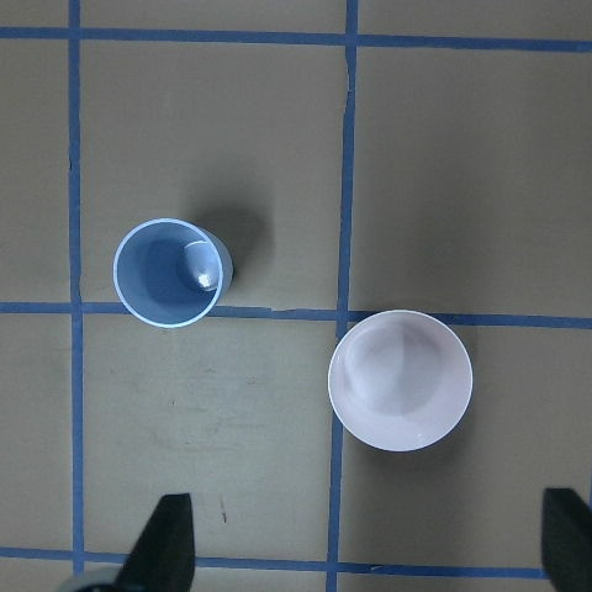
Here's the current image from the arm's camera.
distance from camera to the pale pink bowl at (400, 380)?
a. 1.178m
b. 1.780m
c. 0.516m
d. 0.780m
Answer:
c. 0.516m
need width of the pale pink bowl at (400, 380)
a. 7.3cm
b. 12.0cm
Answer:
b. 12.0cm
